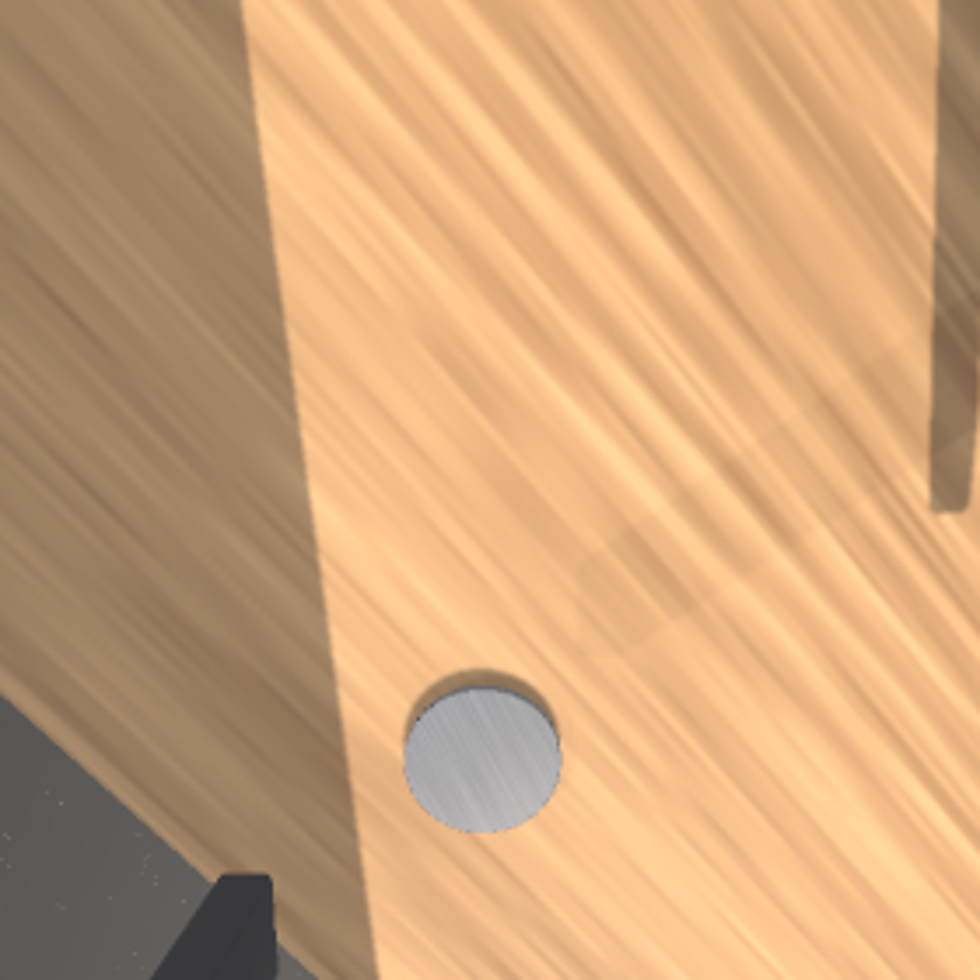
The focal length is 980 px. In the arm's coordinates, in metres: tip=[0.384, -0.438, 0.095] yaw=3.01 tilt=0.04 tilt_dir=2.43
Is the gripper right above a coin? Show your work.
Coin: pixel (481, 757)
Going straight down, the gripper lands at: (635, 784)
Offset right in the picture ≈ -0.022 m
Offset up in the picture ≈ 0.006 m
Picture right, in the arm's axes = (cos(yaw), sin(yaw)) = (cos(3.01), sin(3.01)) = (-0.991, 0.131)
Picture up, in the arm's axes = (-sin(yaw), cos(yaw)) = (-0.131, -0.991)
Move = offset right * picture right + offset up * picture up = -0.022 * (-0.991, 0.131) + 0.006 * (-0.131, -0.991) = (0.021, -0.009) m
Goal = tip + move = (0.384, -0.438) + (0.021, -0.009) = (0.405, -0.447) m
Distance to move = sqrt(0.021^2 + (-0.009)^2) = 0.023 m
Lined up (within 0.02 m)? 0.023 >= 0.02, so no
